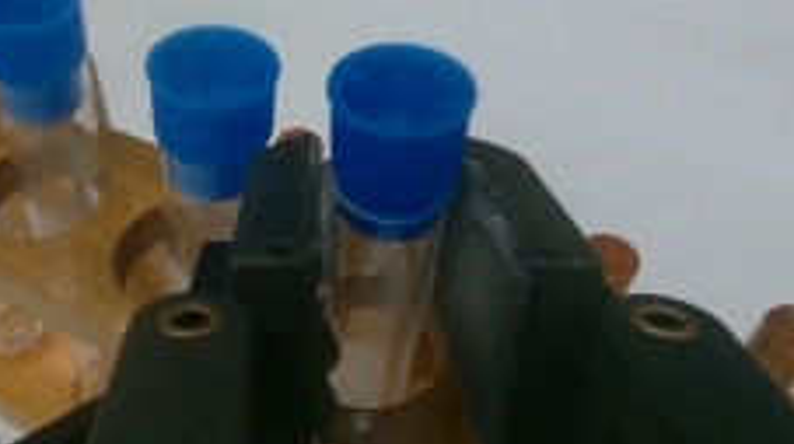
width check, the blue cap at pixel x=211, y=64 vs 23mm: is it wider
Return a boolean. false
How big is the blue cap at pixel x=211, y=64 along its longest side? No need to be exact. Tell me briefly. It's 19mm long.
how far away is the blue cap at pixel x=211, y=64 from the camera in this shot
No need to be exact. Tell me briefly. It's about 79mm away.
